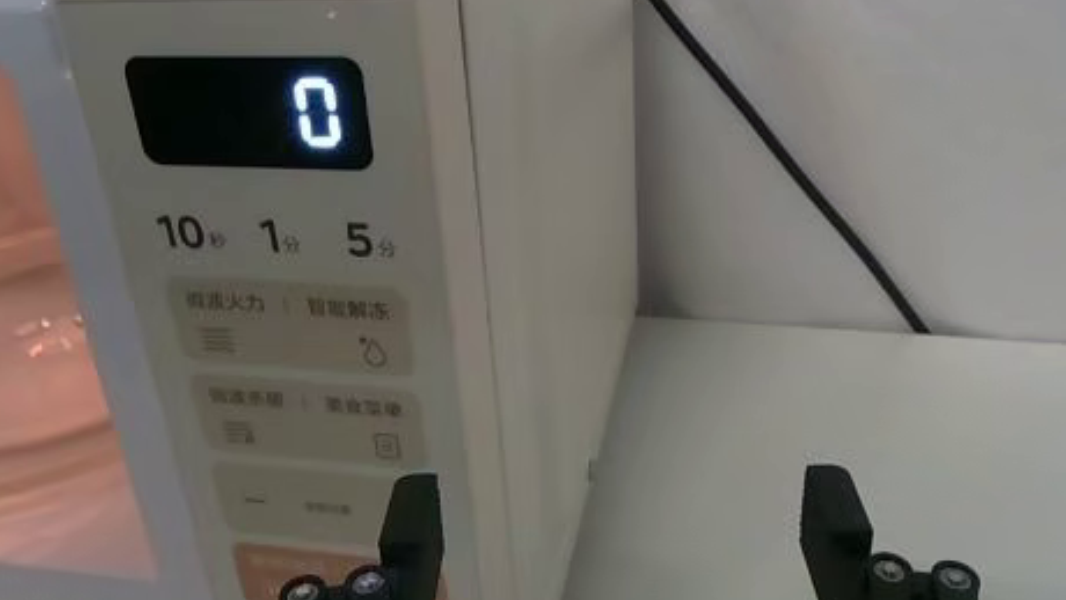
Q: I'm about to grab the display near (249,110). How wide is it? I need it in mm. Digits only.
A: 24
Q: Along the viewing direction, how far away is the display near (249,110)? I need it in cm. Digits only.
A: 18.5
